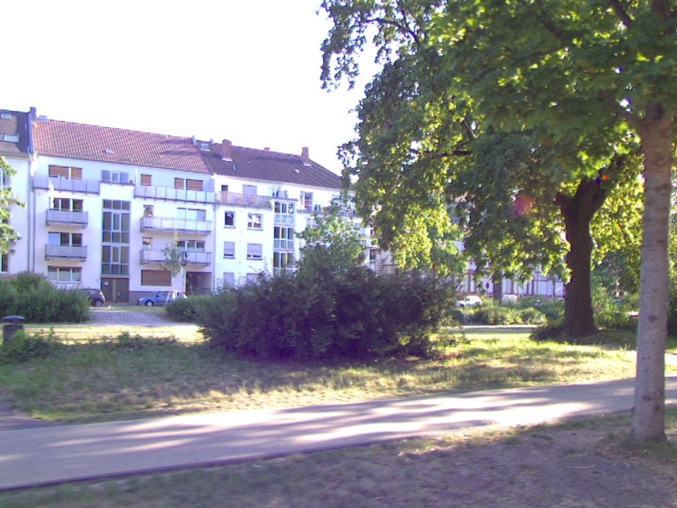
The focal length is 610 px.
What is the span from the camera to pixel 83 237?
49408 millimetres

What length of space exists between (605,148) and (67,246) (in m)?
49.2

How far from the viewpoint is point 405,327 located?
10.7 meters

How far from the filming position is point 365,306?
1018 centimetres

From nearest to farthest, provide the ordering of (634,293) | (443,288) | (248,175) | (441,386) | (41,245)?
1. (634,293)
2. (441,386)
3. (443,288)
4. (41,245)
5. (248,175)

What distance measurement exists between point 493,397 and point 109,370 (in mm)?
5054

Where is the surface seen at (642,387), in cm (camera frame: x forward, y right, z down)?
(543, 255, 110)

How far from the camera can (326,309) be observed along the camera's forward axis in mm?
9654

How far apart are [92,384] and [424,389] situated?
4.39m

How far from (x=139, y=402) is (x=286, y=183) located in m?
55.8

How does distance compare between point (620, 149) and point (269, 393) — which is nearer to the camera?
point (620, 149)

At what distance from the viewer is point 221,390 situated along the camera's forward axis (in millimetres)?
7424

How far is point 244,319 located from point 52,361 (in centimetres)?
294

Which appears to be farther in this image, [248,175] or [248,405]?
[248,175]

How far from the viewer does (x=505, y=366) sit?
10.6 metres

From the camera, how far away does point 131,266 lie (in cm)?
5136

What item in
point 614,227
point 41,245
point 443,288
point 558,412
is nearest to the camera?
point 558,412

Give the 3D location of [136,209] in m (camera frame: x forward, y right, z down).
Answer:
(51.83, -17.68, -3.83)

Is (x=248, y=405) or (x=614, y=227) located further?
(x=614, y=227)

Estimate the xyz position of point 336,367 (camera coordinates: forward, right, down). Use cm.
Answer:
(925, -4, 167)

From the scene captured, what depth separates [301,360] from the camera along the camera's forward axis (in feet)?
31.9

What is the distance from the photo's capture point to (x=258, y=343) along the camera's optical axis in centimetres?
938

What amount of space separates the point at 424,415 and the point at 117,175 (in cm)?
5376
